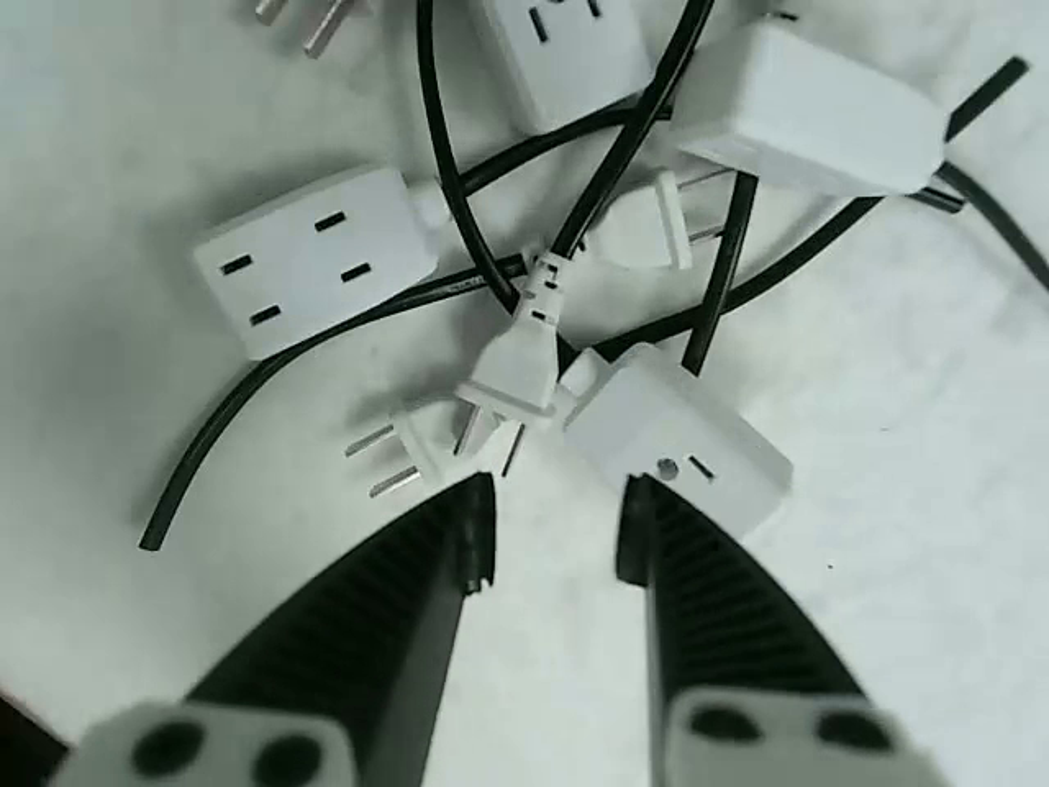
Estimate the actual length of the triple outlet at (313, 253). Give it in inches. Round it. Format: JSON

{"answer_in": 2}

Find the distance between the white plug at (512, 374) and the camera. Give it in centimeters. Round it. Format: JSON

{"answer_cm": 17}

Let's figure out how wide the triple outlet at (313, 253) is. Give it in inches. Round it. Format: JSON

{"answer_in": 1}

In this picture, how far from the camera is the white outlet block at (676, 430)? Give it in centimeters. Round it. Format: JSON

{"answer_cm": 16}

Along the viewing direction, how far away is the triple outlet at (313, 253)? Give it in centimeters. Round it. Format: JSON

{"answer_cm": 16}

